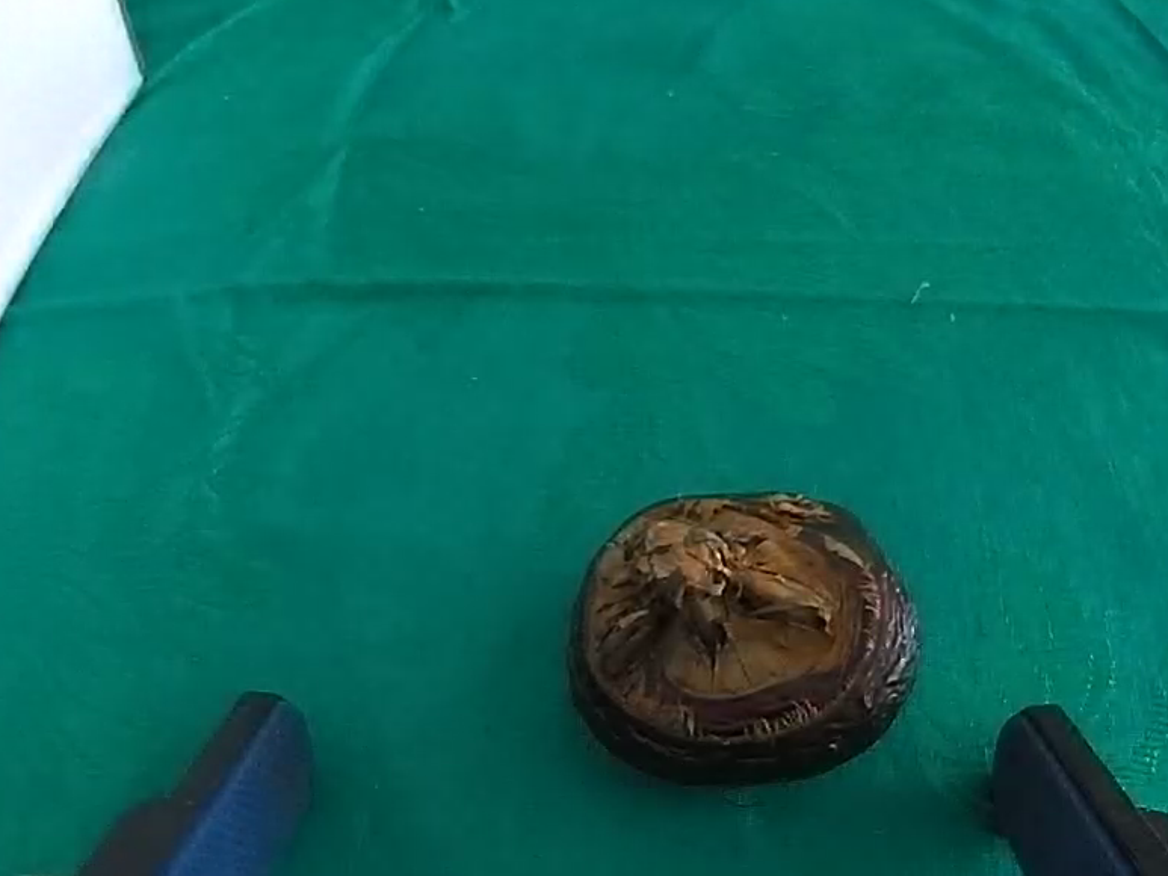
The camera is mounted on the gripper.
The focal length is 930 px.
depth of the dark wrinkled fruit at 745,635 106 mm.
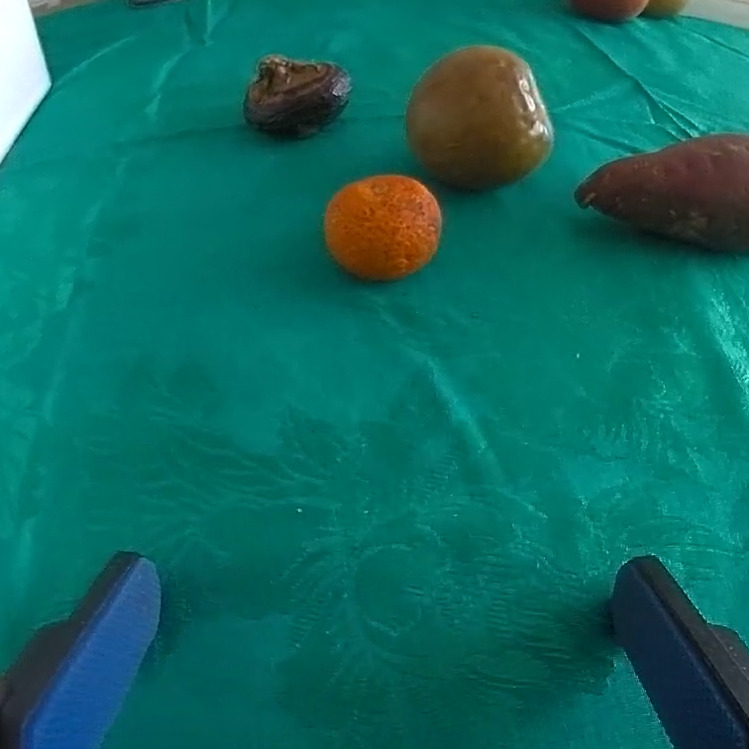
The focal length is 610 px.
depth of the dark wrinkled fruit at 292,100 203 mm.
